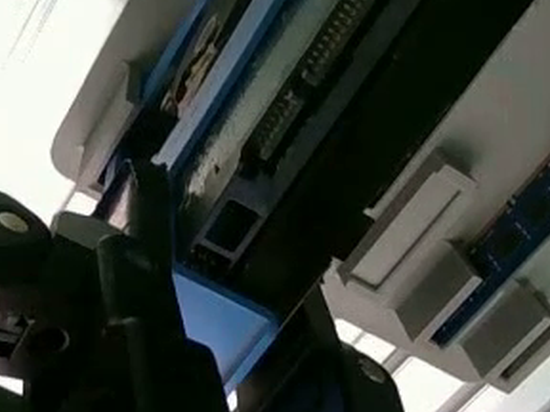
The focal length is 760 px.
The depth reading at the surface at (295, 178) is 11.6 cm.
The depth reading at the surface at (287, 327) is 13.8 cm.
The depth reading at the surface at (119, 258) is 10.9 cm.
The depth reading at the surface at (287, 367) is 13.2 cm.
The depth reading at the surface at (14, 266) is 9.9 cm.
